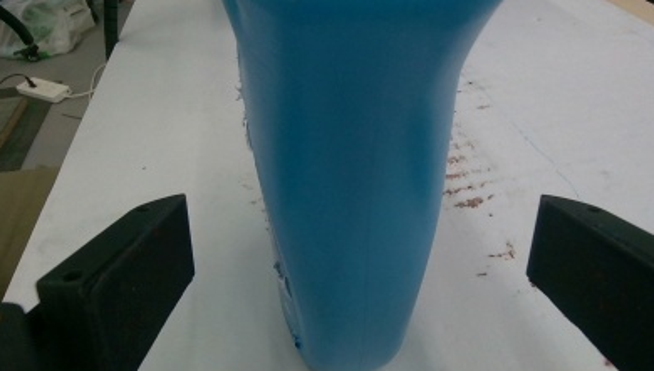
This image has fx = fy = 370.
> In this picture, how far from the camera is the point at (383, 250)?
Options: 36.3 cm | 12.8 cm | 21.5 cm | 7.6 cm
7.6 cm
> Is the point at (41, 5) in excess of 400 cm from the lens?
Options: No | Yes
No
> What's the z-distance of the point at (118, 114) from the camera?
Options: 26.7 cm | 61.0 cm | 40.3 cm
26.7 cm
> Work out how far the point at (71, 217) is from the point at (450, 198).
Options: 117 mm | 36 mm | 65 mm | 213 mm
213 mm
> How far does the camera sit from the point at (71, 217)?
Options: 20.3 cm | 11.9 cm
20.3 cm
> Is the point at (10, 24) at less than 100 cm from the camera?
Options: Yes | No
No
